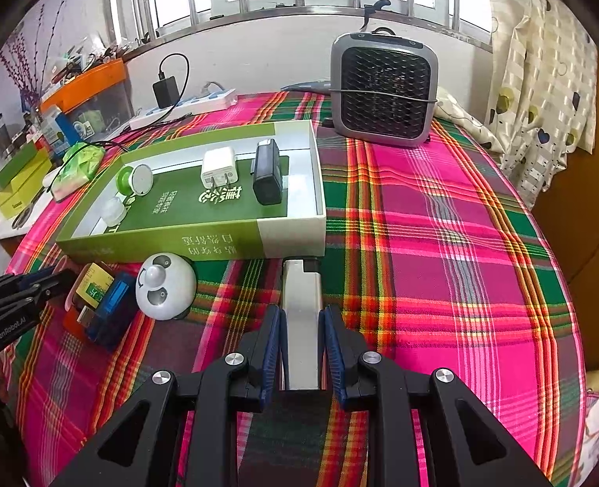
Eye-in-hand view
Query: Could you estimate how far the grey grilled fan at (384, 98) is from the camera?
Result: The depth of the grey grilled fan at (384, 98) is 20.8cm.
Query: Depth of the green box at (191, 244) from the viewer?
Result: Relative to the camera, the green box at (191, 244) sits at a depth of 14.1cm.
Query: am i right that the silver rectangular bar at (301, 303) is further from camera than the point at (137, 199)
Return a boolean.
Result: false
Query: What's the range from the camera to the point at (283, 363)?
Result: The z-distance from the camera to the point at (283, 363) is 10.4cm.
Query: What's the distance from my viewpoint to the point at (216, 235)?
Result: The distance between the lens and the point at (216, 235) is 13.5cm.
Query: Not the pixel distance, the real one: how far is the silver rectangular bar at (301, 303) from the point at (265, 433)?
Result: The distance of the silver rectangular bar at (301, 303) from the point at (265, 433) is about 7.0cm.
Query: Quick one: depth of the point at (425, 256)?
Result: The point at (425, 256) is at a depth of 14.8cm.
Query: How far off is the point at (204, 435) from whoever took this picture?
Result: The picture puts the point at (204, 435) at a depth of 4.2cm.
